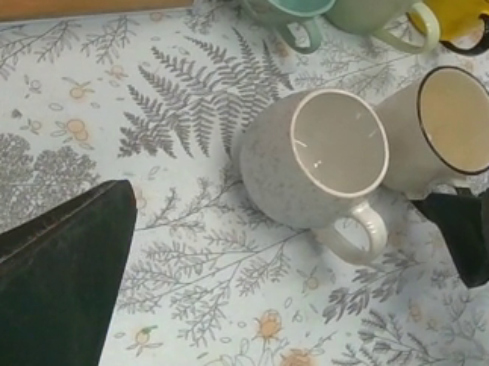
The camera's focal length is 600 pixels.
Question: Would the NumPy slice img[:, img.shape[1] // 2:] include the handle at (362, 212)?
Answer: yes

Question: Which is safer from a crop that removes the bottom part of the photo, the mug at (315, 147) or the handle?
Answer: the mug

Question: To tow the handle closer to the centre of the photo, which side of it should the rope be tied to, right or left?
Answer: left

